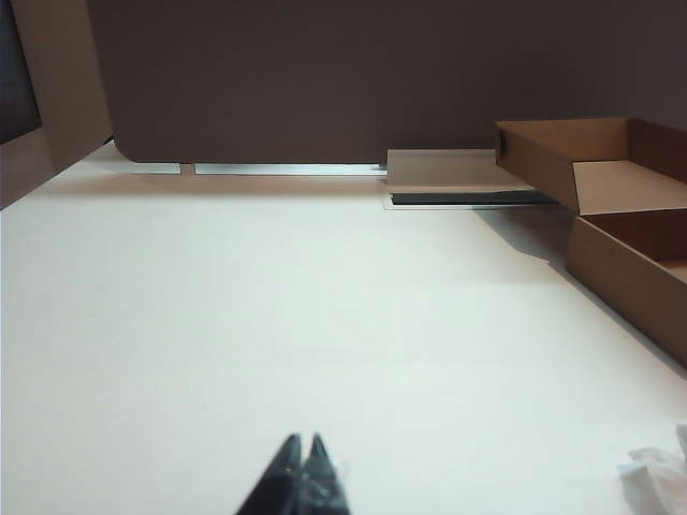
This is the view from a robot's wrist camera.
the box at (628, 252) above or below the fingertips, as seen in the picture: above
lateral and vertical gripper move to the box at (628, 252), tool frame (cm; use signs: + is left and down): (-24.2, +11.9)
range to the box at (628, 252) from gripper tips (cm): 40.9
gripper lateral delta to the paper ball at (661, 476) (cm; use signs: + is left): -17.3
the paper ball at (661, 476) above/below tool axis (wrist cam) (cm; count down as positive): +14.8
